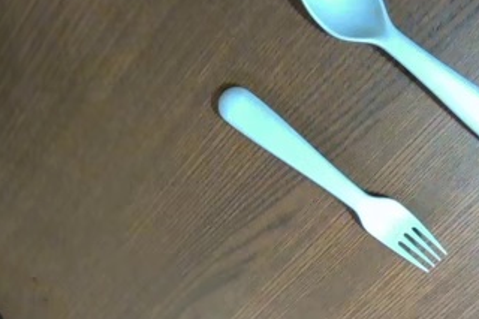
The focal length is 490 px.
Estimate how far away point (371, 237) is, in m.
0.301
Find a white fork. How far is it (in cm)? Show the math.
Position in the image: (386, 217)
Opposite edges: (220, 96), (439, 259)
Apparent size = √((439 - 220)² + (259 - 96)²) = 273 px
Physical size ≈ 16.7 cm
Distance = focal length × physical size / apparent size = 490 × 16.7 / 273 = 30.0 cm
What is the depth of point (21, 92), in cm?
29.8
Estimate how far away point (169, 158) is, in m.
0.300
